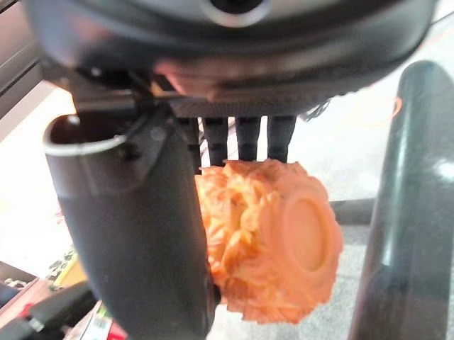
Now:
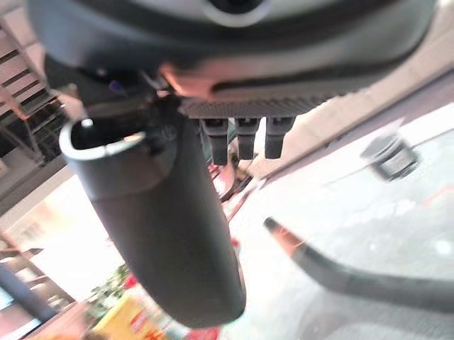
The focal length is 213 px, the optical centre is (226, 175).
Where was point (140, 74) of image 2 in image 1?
on the gripper
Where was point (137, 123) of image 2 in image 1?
on the gripper
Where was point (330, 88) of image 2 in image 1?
on the gripper
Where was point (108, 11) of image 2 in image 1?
on the gripper
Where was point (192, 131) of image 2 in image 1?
on the gripper
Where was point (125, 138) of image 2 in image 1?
moved
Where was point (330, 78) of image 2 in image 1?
on the gripper
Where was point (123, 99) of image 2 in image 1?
on the gripper
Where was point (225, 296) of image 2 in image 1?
on the gripper
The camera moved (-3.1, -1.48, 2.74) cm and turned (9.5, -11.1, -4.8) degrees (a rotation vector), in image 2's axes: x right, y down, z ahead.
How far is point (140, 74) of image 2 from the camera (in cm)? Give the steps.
Same point in image 1: it moves with the camera, so can't triangulate
Depth ≈ 4.6 cm
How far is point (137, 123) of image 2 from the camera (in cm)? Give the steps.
Same point in image 1: it moves with the camera, so can't triangulate
Depth ≈ 5.0 cm
